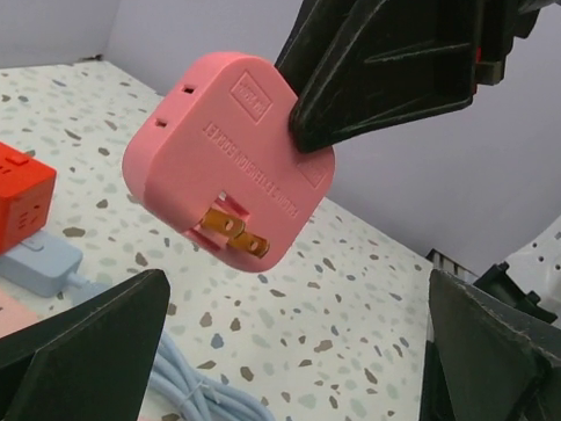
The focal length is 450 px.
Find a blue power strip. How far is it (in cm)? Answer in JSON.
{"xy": [42, 265], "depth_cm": 37.2}
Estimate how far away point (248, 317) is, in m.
0.48
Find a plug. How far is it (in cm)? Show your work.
Pixel: (215, 166)
Edges: (180, 233), (289, 88)
Apparent span = √((289 − 180)² + (233 − 88)²) = 181 px
Physical span ≈ 5.6 cm
Distance from the camera = focal length × physical span ÷ apparent span = 450 × 5.6 ÷ 181 = 13.9 cm
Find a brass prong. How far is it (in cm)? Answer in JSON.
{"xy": [217, 220], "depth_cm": 13.4}
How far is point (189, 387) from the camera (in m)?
0.35
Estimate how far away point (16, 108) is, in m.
0.58
